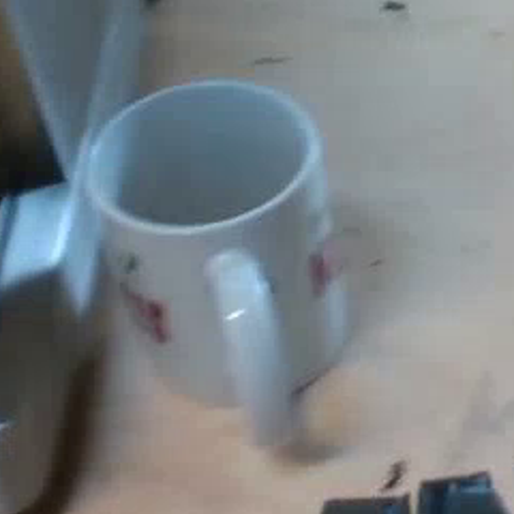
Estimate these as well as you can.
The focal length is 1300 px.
1. Jaw opening for the white mug at [206, 180] in centimeters? Just the number.
7.8
2. Depth to the white mug at [206, 180], please. (in centimeters) Just the number.
50.4
